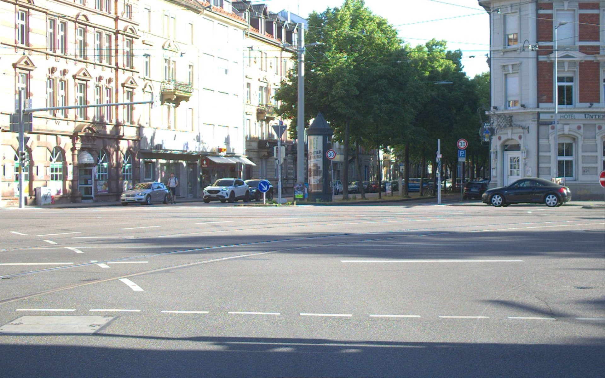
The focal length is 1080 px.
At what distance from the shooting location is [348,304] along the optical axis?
11.9 m

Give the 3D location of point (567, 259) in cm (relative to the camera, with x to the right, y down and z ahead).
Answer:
(438, 120, 1769)

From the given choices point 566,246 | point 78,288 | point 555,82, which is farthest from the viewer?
point 555,82

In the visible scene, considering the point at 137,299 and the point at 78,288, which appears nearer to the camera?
the point at 137,299

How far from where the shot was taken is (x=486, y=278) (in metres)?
14.6

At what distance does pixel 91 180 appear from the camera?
229ft

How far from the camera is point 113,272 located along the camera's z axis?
14910 mm

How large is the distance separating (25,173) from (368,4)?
977 inches

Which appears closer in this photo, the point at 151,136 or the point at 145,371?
the point at 145,371

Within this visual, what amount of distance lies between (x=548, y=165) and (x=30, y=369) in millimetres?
51948

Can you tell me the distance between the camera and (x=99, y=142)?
69.3m

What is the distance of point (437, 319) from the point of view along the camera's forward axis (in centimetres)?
1082

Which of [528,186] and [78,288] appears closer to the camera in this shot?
[78,288]

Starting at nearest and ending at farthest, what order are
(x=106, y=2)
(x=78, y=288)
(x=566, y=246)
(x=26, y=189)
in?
(x=78, y=288)
(x=566, y=246)
(x=26, y=189)
(x=106, y=2)

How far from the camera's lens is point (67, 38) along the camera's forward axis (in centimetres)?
6587

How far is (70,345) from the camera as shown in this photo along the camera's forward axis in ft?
28.8

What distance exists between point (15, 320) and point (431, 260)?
8520 mm

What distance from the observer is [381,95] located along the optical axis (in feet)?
225

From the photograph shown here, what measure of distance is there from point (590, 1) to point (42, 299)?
50.3 meters

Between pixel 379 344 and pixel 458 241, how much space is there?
41.9ft

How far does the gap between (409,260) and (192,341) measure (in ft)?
28.2

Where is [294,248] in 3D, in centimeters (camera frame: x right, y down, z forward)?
(-11, 113, 1938)

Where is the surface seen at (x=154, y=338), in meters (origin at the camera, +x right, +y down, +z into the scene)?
(-1.26, 1.31, 9.27)
